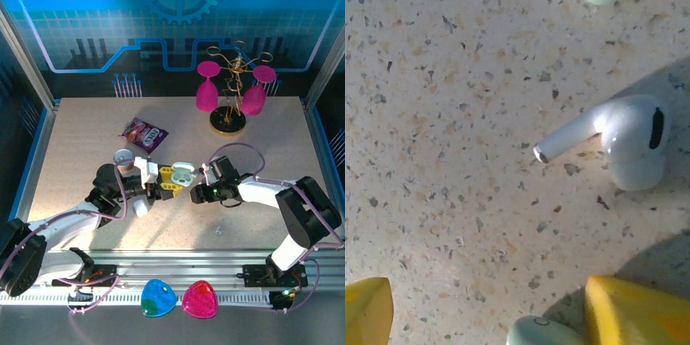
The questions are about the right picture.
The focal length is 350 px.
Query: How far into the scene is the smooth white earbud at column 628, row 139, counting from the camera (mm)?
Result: 79 mm
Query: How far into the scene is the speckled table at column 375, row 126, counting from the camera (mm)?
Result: 119 mm
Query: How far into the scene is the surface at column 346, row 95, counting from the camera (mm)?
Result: 124 mm
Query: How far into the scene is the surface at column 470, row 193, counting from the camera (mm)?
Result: 107 mm
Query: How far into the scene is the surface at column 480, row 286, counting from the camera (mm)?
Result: 107 mm
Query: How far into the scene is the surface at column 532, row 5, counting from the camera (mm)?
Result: 99 mm
